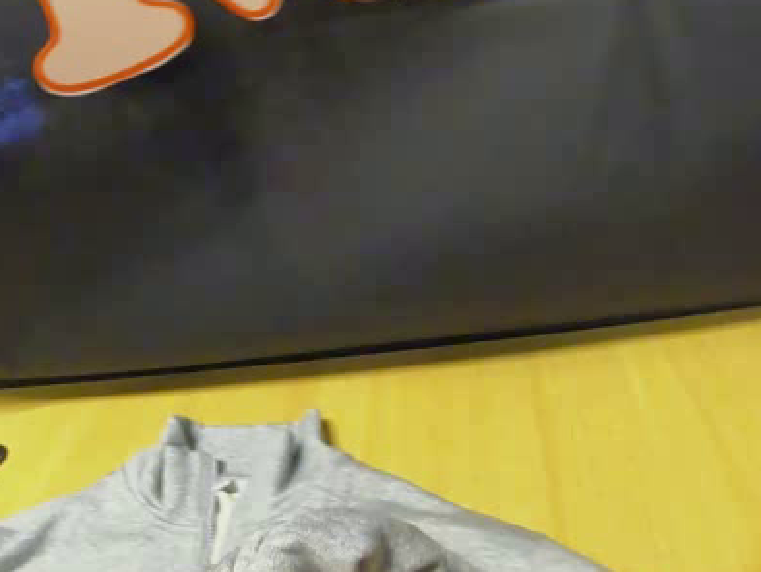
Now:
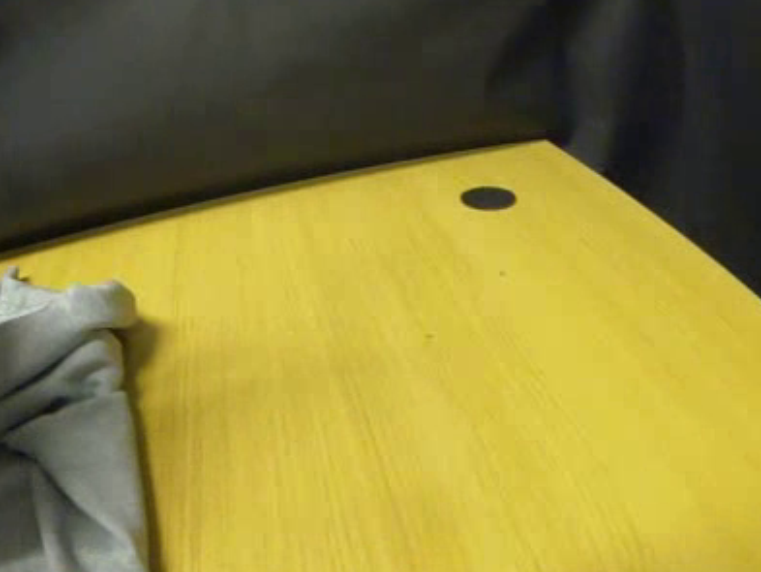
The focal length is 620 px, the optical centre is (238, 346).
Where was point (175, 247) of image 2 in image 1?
[535, 411]
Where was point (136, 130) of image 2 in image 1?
[488, 253]
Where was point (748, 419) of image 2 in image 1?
out of view
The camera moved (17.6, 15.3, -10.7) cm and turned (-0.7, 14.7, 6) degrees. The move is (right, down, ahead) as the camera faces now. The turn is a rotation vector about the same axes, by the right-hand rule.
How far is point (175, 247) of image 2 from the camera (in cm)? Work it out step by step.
Match in image 1: (535, 411)
Lens distortion: too large to triangulate
Depth by eye ≈ 61.5 cm
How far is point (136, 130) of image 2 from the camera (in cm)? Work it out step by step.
Match in image 1: (488, 253)
Lens distortion: too large to triangulate
Depth by eye ≈ 62.0 cm
